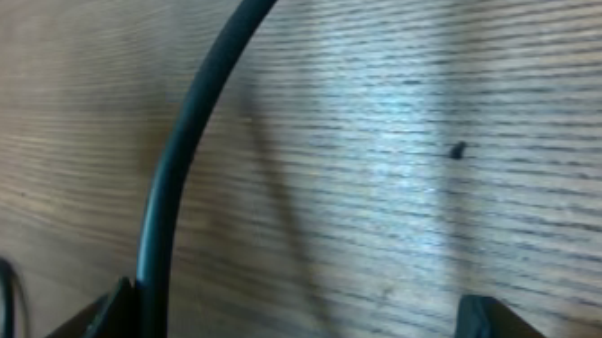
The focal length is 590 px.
what is distance of the point at [511, 205] to the camera
Measure in mm.
Answer:
approx. 113mm
I'm trying to figure out how much farther back the point at [283, 256] is than the point at [489, 87]. Any idea? Measure in mm.
Answer:
approx. 32mm
I'd like to know the distance between the point at [489, 87] and the point at [442, 256]. Measure in mm.
Answer:
approx. 36mm
Find the distance between the point at [56, 168] and the camera. Measure in mm.
Answer:
approx. 247mm
Tell me how far into the scene the point at [169, 74] sits, measured from the camera. Measure in mm.
Answer:
approx. 201mm
Say whether the point at [442, 256] is located less than 50mm from the camera that shot this. (yes/no)
Answer:
no
